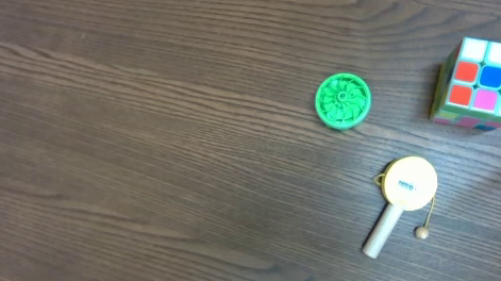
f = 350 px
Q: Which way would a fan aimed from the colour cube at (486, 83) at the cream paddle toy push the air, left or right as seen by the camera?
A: left
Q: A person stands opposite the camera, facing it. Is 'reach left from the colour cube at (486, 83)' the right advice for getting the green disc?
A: no
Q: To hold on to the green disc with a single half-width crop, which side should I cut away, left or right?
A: left
